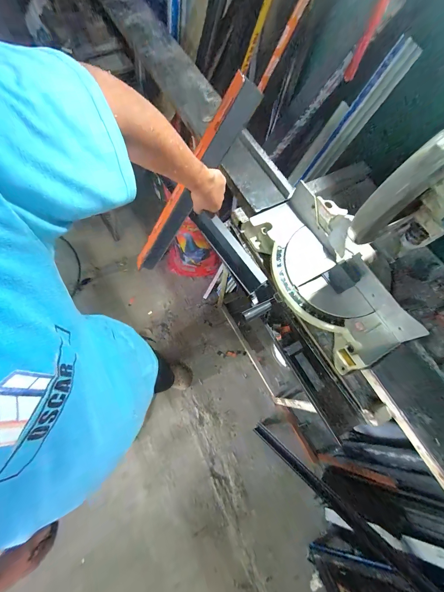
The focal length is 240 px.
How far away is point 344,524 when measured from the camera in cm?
108.2

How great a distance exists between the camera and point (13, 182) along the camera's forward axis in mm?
149

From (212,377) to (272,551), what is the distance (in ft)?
2.754

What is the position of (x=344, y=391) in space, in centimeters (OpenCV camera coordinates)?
(29.3, 22.8, 57.5)

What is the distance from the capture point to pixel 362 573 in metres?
0.983

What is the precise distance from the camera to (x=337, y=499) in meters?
1.120

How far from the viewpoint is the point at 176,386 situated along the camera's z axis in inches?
52.20

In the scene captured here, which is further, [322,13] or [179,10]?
[179,10]

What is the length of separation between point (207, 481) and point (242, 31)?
6.391 feet

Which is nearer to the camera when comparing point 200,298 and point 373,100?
point 373,100

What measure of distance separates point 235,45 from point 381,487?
1.905 meters

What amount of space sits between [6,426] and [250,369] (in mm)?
1274

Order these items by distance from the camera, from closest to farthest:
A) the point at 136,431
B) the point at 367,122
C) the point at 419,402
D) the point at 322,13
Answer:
1. the point at 136,431
2. the point at 419,402
3. the point at 322,13
4. the point at 367,122

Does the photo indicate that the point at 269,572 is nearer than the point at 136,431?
No

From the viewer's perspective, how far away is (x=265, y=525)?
1.172 metres

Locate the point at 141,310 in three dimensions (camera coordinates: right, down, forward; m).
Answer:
(-0.491, 0.087, 1.478)

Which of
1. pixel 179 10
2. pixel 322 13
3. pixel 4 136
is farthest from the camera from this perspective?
pixel 179 10

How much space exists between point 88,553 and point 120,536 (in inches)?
5.63

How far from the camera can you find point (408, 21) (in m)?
0.538

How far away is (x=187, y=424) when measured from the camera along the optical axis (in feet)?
4.123

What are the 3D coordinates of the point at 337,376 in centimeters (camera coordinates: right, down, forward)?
(28.1, 19.6, 58.8)

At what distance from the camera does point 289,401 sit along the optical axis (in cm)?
104.2

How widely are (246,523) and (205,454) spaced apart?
13.73 inches
